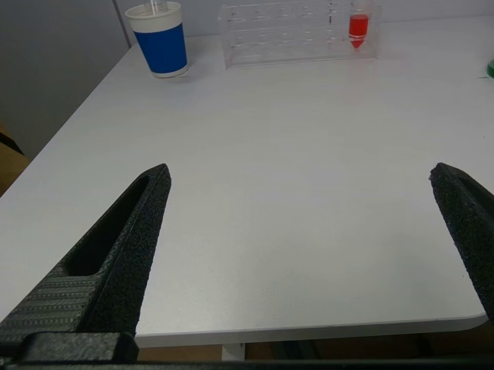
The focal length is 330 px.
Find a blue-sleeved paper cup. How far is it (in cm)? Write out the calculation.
Pixel: (157, 27)
Endpoints: (138, 43), (184, 37)
Apparent span = sqrt((184 - 138)^2 + (43 - 37)^2) = 46 px
Real span ≈ 6.6 cm
Distance = focal length * real span / apparent span = 330 * 6.6 / 46 = 47.3 cm
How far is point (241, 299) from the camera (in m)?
0.229
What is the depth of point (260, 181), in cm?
31.8
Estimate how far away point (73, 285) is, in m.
0.070
